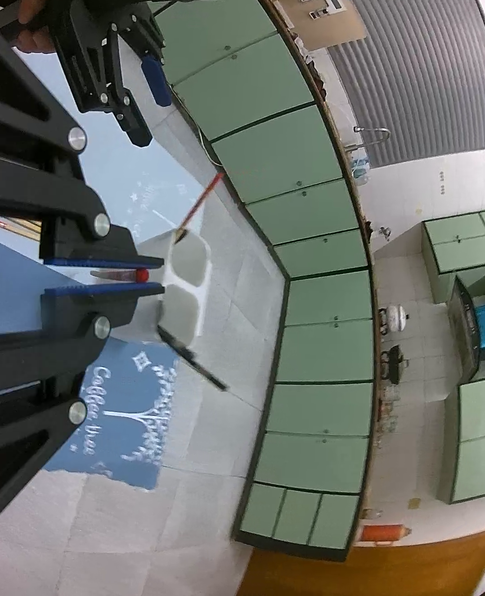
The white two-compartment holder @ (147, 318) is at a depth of 30 centimeters.
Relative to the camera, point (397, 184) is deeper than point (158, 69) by 176 centimeters.
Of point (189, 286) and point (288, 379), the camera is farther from point (288, 379).
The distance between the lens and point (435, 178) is 176 centimeters.
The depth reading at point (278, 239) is 202 centimeters.
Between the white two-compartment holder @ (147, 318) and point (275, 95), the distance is 141 centimeters.
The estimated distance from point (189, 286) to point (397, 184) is 231 centimeters.
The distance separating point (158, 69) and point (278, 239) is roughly 189 centimeters.
